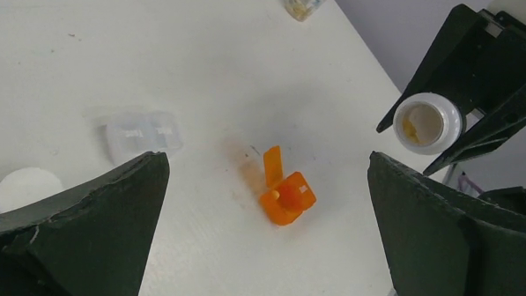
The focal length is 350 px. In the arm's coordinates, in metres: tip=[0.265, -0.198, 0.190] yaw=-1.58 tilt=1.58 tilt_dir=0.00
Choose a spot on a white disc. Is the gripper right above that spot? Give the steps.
White disc: pixel (29, 185)
Where the gripper would land: (128, 263)
Gap right in the image: about -0.082 m
Gap up in the image: about 0.035 m
Image right, in the arm's axes = (cos(yaw), sin(yaw)) = (cos(-1.58), sin(-1.58)) = (-0.009, -1.000)
Image up, in the arm's axes = (-sin(yaw), cos(yaw)) = (1.000, -0.009)
Move = gap right * image right + gap up * image up = -0.082 * (-0.009, -1.000) + 0.035 * (1.000, -0.009) = (0.036, 0.082) m
Goal = tip + move = (0.265, -0.198) + (0.036, 0.082) = (0.301, -0.116) m
Length of the move = sqrt(0.036^2 + 0.082^2) = 0.090 m
Lined up (within 0.02 m)? 0.090 >= 0.02, so no
